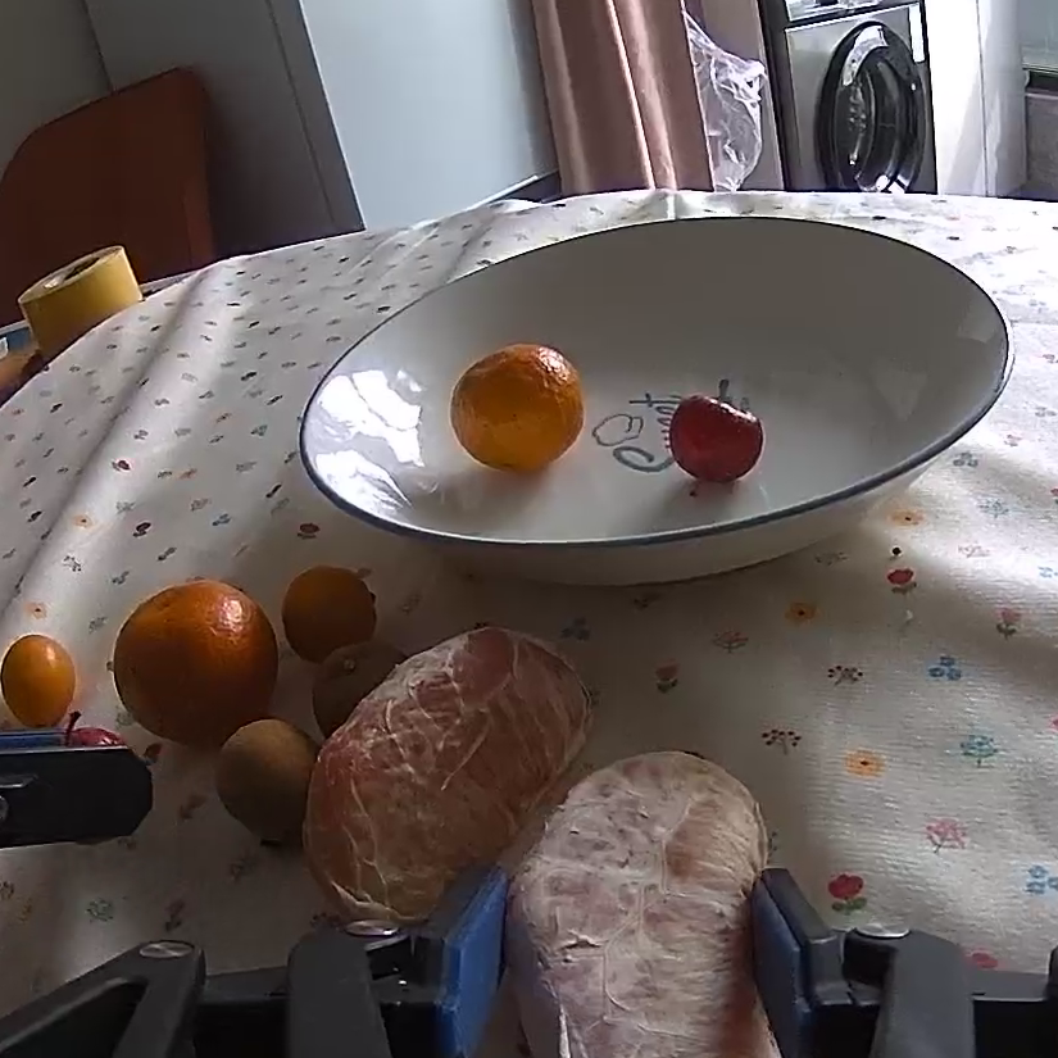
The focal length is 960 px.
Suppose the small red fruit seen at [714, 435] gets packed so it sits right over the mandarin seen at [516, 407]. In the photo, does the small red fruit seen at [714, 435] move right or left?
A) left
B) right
A
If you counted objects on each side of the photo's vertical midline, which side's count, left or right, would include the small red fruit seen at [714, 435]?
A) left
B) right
B
